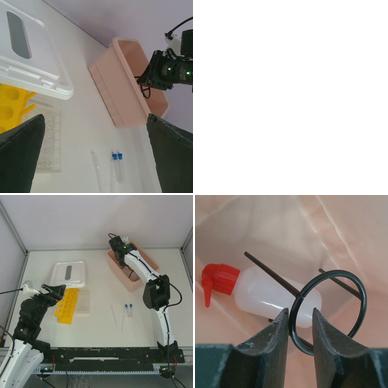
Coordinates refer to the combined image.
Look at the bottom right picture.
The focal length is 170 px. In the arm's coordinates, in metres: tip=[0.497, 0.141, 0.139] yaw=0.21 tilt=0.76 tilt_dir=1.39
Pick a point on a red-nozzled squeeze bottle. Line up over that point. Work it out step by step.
Red-nozzled squeeze bottle: pixel (264, 293)
Where the gripper would land: (284, 297)
Error right in the image ≈ -0.023 m
Error up in the image ≈ 0.006 m
Image right, in the arm's axes = (cos(yaw), sin(yaw)) = (cos(0.21), sin(0.21)) = (0.978, 0.208)
Image up, in the arm's axes = (-sin(yaw), cos(yaw)) = (-0.208, 0.978)
Move = error right × image right + error up × image up = -0.023 × (0.978, 0.208) + 0.006 × (-0.208, 0.978) = (-0.024, 0.001) m
Goal = tip + move = (0.497, 0.141) + (-0.024, 0.001) = (0.473, 0.142) m
Length of the move = √((-0.024)² + 0.001²) = 0.024 m
Already lined up (within 0.02 m)? 0.024 ≥ 0.02, so no
